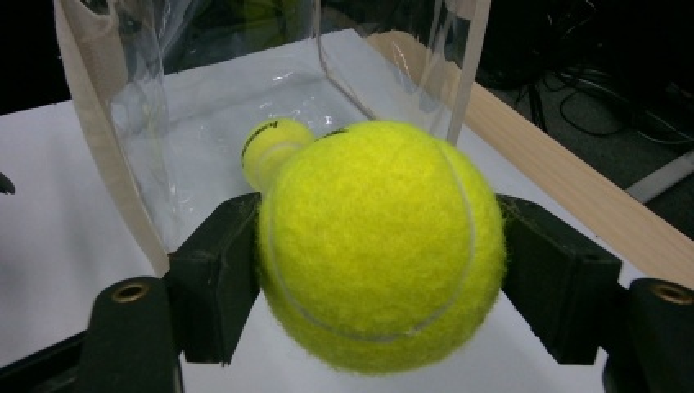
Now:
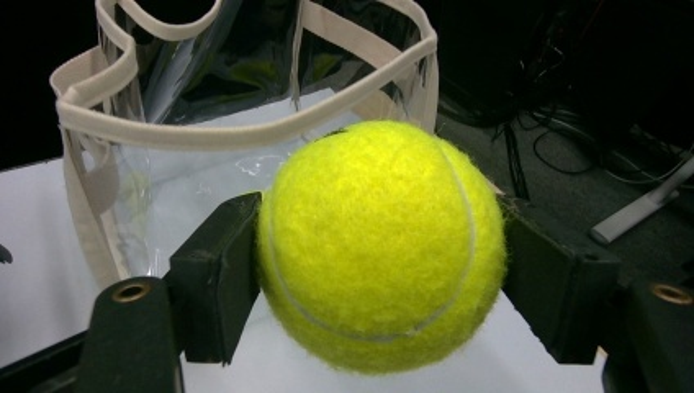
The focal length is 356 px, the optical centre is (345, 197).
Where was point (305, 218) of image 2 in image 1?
moved
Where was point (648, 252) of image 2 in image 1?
[685, 216]
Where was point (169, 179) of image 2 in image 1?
[185, 118]
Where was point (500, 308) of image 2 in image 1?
hidden
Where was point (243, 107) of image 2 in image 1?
[260, 44]
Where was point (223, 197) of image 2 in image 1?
[243, 135]
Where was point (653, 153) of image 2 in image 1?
[692, 111]
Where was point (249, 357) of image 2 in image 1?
hidden
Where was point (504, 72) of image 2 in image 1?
[530, 29]
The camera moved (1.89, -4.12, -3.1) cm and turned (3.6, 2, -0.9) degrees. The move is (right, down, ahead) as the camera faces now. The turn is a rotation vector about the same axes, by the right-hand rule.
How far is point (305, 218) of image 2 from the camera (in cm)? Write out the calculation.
Match in image 1: it moved, so can't triangulate
Depth ≈ 6.3 cm
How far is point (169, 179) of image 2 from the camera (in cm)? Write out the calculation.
Match in image 1: (185, 118)
Lens distortion: small
With the camera's turn undone = (185, 118) rotated by (-3.6, -2, 0.9) degrees = (173, 137)
Shift in y = 137 - 179 = -42 px
Pixels from centre = 137 - 197 = -60 px
Depth = (focal length * move down - pixels from centre * move ahead) / shift = (356 * (-4.12) - (-60) * (-3.1)) / (-42) = (-1466.72 - 186) / (-42) = -1652.72 / (-42) = 39.4 cm
